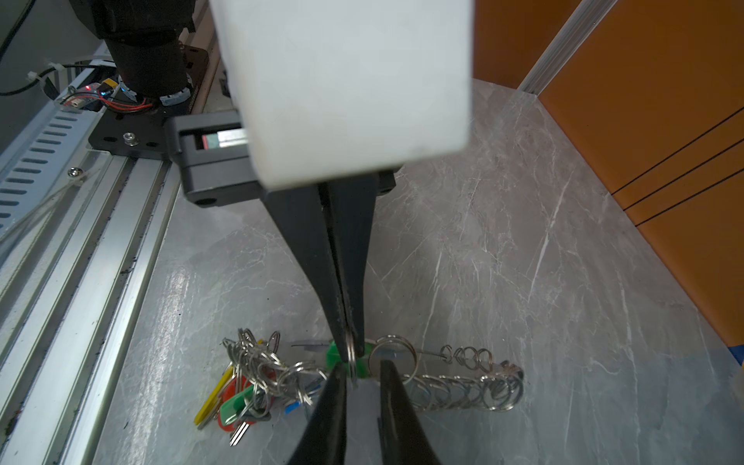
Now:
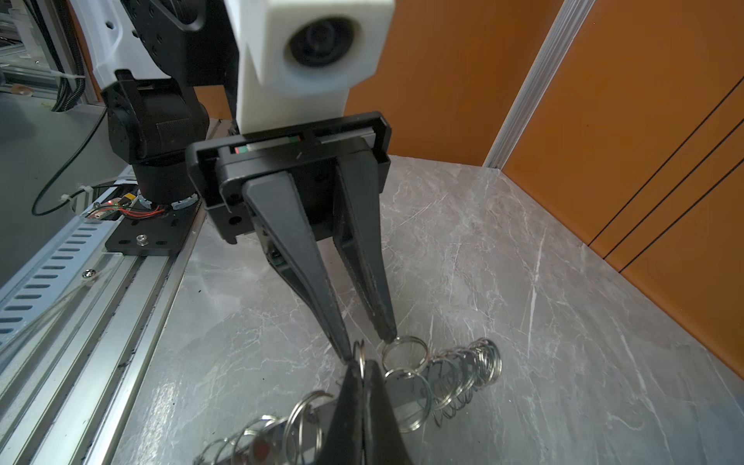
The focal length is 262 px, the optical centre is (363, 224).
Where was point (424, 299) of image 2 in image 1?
[434, 235]
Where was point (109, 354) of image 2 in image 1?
[109, 260]
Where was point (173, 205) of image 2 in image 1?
[162, 99]
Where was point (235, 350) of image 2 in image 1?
[239, 268]
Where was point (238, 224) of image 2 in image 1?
moved
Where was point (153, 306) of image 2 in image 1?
[150, 214]
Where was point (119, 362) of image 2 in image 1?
[121, 268]
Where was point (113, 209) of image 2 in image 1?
[92, 97]
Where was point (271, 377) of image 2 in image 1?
[276, 298]
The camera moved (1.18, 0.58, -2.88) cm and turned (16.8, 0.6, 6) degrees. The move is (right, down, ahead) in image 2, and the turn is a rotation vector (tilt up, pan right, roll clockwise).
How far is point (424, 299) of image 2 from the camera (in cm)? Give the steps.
Same point in image 1: (434, 235)
Lens distortion: small
Corrected for the turn = (434, 235) rotated by (-16.8, -0.6, -6) degrees = (440, 307)
Shift in x = 440 - 424 = 16 px
Pixels from centre = 440 - 363 = 77 px
Depth = (focal length * move right - pixels from centre * move ahead) / shift = (262 * 1.18 - 77 * (-2.88)) / 16 = (309.16 - (-221.76)) / 16 = 530.92 / 16 = 33.2 cm
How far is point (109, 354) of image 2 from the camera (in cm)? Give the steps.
Same point in image 1: (109, 260)
Lens distortion: small
Corrected for the turn = (109, 260) rotated by (-16.8, -0.6, -6) degrees = (86, 376)
Shift in x = 86 - 109 = -23 px
Pixels from centre = 86 - 363 = -277 px
Depth = (focal length * move right - pixels from centre * move ahead) / shift = (262 * 1.18 - (-277) * (-2.88)) / (-23) = (309.16 - 797.76) / (-23) = -488.6 / (-23) = 21.2 cm
